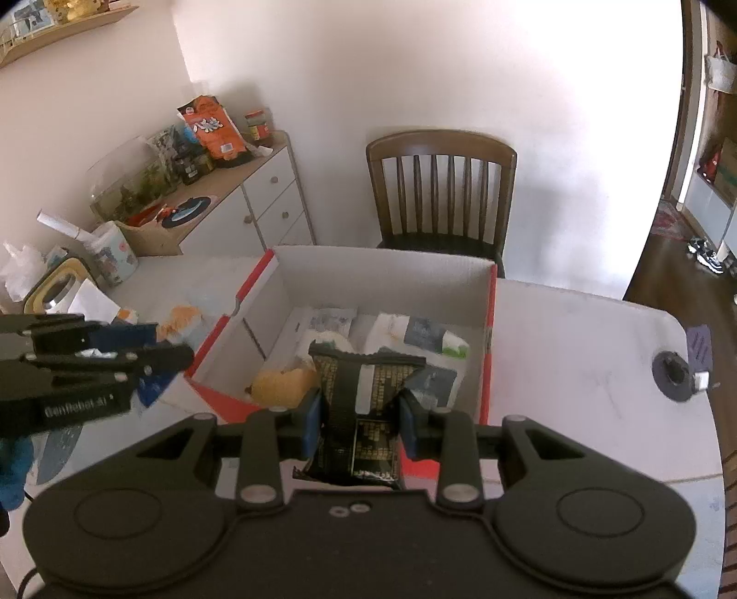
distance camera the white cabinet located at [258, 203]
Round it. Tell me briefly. Approximately 96 cm.
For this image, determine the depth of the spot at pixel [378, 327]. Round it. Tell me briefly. The spot at pixel [378, 327] sits about 37 cm away.
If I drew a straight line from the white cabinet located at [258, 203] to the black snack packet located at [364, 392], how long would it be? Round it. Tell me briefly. About 96 cm.
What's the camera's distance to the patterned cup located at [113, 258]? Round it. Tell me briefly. I'd estimate 61 cm.
